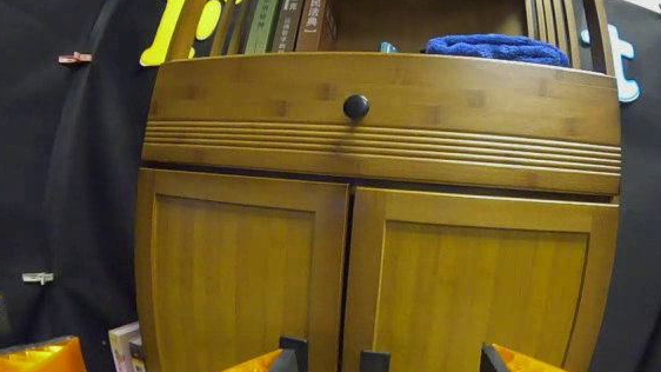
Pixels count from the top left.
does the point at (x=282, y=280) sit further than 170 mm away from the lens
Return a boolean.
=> true
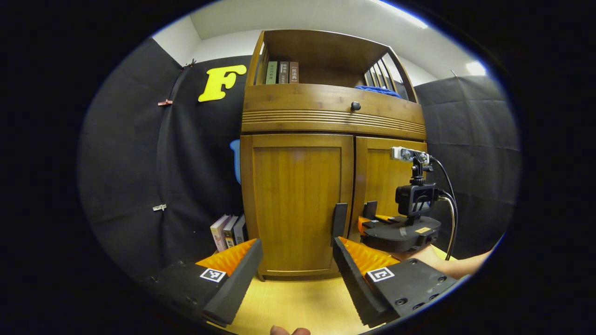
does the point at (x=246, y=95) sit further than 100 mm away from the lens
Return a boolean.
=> true
